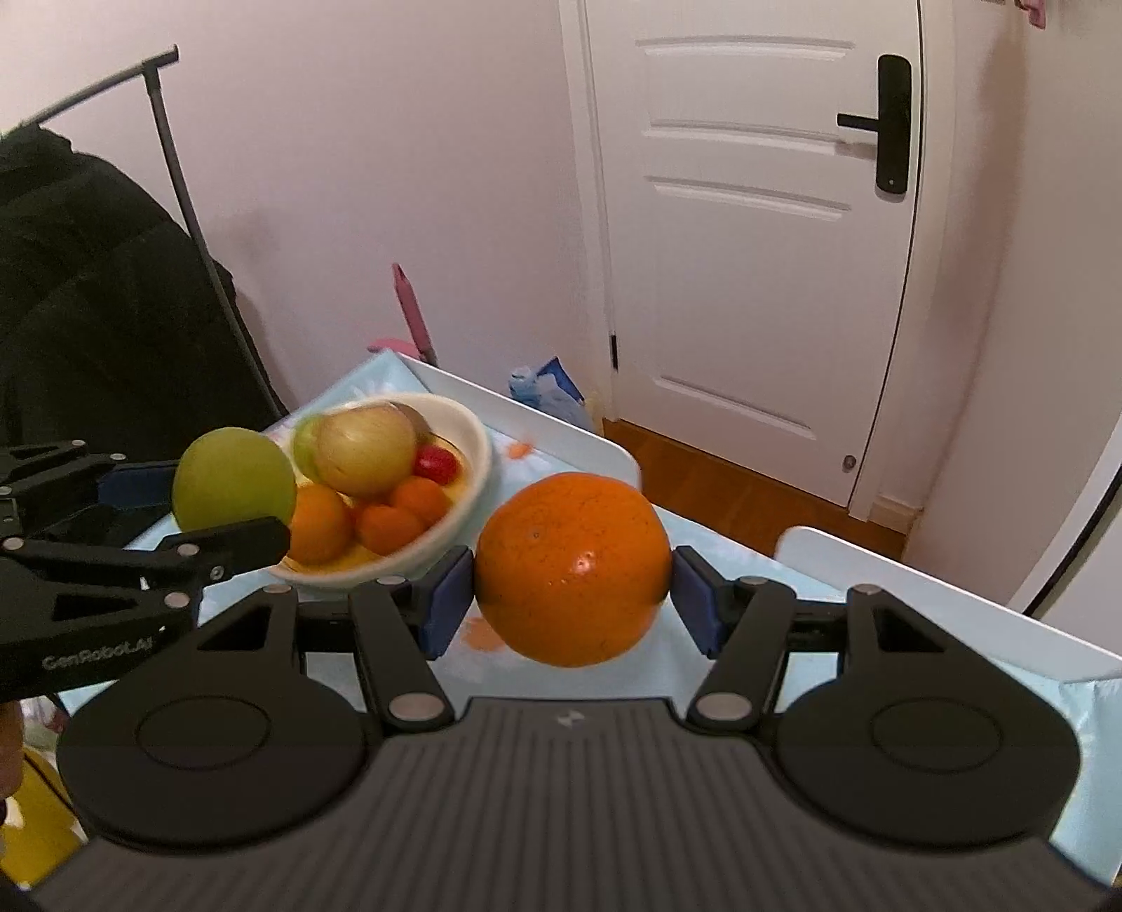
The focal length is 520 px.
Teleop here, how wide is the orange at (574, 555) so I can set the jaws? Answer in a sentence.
A grasp on the orange at (574, 555) requires a jaw opening of about 1.9 inches.

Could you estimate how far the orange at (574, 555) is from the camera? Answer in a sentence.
The range from the camera to the orange at (574, 555) is 4.7 inches.

